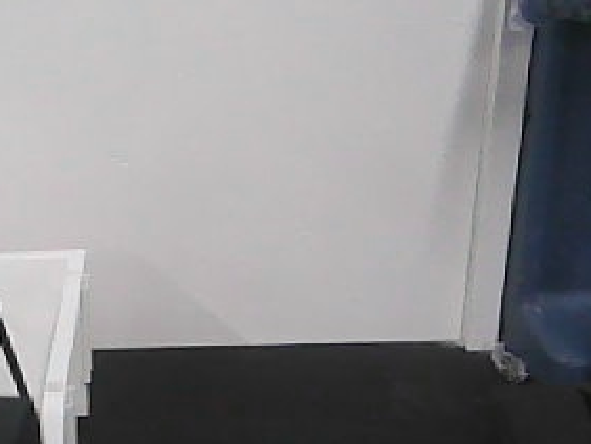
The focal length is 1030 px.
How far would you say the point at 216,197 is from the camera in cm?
77.1

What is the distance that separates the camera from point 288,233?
2.588ft

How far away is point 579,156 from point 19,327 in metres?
0.413

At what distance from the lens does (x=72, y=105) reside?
731 mm

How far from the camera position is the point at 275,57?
28.92 inches

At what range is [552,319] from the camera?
771 mm

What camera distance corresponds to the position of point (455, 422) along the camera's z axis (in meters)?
0.735

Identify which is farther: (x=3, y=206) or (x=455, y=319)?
(x=455, y=319)

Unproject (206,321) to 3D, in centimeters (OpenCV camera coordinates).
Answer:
(-6.9, 7.8, 81.1)

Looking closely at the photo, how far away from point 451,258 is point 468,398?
0.109 m

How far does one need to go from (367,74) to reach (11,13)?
0.828 feet

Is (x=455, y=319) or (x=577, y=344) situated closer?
(x=577, y=344)

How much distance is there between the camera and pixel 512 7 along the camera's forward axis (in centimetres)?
65.8

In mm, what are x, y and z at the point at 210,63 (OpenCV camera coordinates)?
(-60, -112, 731)

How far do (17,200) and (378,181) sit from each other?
26.6 centimetres

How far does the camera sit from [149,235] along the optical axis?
777 mm

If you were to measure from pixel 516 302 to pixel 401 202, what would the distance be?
11.5 centimetres

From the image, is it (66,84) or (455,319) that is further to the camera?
(455,319)

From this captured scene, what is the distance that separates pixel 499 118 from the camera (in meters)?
0.758

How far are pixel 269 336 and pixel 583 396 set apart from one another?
2.352 ft

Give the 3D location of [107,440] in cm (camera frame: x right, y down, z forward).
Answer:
(-12.6, 14.6, 69.9)
